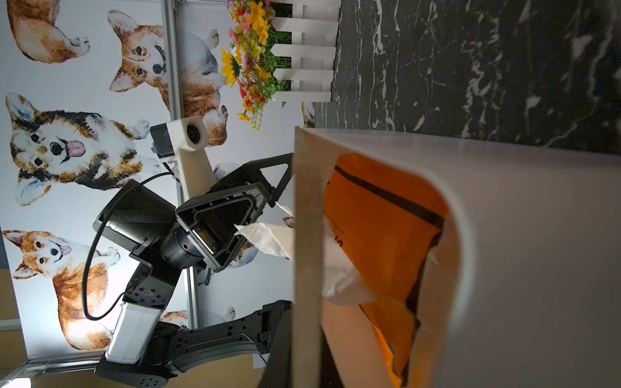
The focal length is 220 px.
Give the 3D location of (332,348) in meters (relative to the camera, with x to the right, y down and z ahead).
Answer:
(0.021, 0.095, 0.147)

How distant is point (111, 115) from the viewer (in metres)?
0.656

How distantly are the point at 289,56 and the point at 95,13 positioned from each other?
66.0 cm

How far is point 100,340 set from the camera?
0.721m

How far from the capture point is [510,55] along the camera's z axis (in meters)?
0.111

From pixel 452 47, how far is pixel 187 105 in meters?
0.715

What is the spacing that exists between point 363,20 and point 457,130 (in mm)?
228

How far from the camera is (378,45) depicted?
0.803 ft

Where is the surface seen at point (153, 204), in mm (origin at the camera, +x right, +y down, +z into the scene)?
(-188, 9, 276)

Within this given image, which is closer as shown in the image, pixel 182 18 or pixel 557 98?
pixel 557 98

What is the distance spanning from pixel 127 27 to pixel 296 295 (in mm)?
912

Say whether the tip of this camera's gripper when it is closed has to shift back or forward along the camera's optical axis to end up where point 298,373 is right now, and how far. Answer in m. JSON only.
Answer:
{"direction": "back", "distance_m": 0.037}

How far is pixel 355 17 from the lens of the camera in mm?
312

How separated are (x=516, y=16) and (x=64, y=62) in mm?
993

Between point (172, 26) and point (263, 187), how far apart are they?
27.77 inches

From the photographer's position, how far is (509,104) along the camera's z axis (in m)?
0.112

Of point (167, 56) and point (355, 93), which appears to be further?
point (167, 56)

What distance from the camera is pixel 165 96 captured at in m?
0.665

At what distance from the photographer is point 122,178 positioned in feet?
2.221

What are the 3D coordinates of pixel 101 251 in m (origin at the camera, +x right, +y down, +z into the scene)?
(-0.640, 0.163, 0.695)

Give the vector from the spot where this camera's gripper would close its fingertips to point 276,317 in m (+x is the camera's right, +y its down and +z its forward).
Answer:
(-0.051, 0.173, 0.336)

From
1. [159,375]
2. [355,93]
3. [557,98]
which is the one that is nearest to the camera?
[557,98]

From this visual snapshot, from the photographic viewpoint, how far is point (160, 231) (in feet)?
0.931

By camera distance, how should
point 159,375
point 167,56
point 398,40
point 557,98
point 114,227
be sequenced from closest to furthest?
1. point 557,98
2. point 398,40
3. point 114,227
4. point 159,375
5. point 167,56

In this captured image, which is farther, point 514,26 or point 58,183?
point 58,183

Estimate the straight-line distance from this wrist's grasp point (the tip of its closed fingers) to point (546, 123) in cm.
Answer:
13.6

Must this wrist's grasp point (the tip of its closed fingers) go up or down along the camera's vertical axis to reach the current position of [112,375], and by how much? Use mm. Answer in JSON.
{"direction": "down", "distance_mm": 237}
